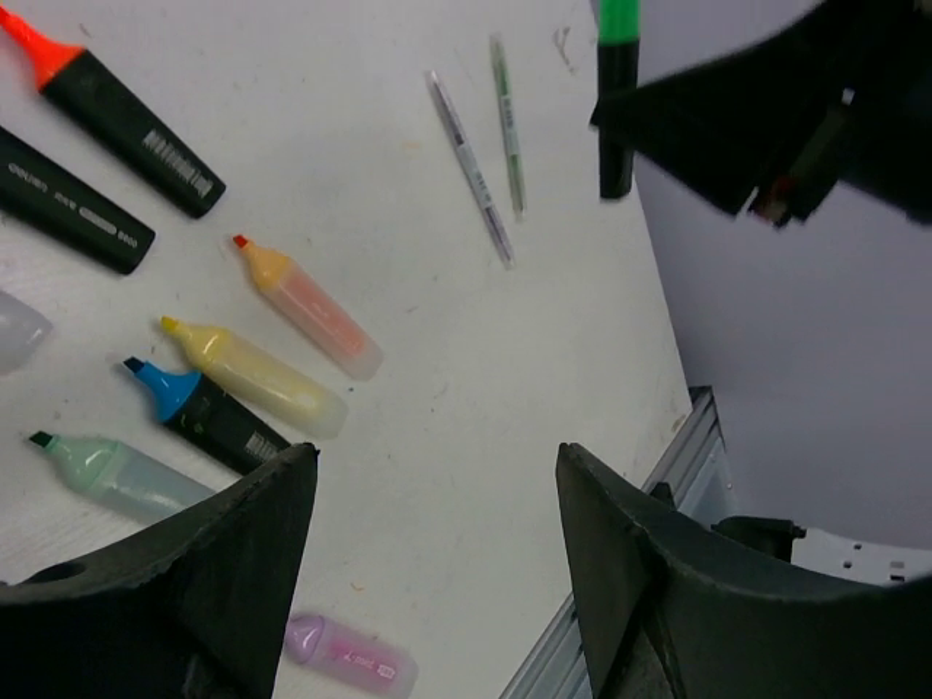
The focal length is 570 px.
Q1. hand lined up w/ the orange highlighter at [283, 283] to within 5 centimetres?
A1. no

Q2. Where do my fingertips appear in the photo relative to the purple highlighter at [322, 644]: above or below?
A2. above

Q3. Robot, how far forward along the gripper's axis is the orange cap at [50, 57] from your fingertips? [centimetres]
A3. 14.9 centimetres

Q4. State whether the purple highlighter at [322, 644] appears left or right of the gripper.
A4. left

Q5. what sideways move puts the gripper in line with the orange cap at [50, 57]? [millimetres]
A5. left 154 millimetres

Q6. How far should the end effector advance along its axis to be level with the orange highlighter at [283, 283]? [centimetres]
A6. 13.7 centimetres

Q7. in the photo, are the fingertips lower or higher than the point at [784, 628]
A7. higher

